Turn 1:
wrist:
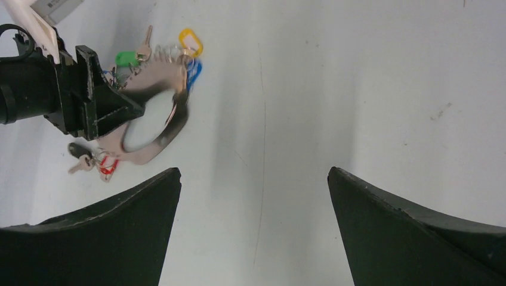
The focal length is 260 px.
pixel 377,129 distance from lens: 25.4 cm.
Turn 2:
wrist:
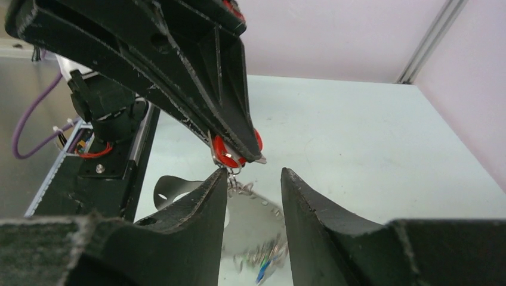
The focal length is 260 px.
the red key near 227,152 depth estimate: 14.1 cm.
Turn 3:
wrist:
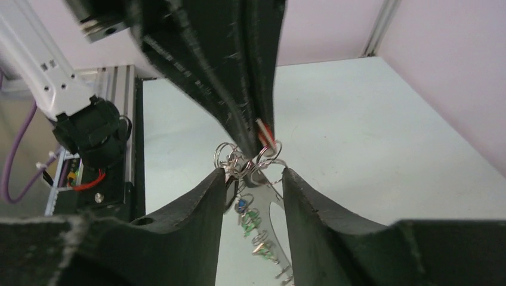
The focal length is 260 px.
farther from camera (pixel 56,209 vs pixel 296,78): Pixel 296,78.
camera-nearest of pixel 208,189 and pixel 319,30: Pixel 208,189.
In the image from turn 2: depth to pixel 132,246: 4.0 cm.
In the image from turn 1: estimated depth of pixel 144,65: 36.7 cm.
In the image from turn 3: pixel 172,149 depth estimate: 51.6 cm.
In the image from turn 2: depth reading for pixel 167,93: 13.1 cm.
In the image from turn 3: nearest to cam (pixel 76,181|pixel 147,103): Pixel 76,181.
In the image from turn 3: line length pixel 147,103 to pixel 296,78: 38.4 cm.
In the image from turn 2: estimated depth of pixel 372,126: 60.8 cm.
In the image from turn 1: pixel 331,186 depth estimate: 14.5 cm.
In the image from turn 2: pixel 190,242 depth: 6.3 cm.
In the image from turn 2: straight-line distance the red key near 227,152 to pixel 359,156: 46.1 cm.
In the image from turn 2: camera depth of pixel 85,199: 39.9 cm.
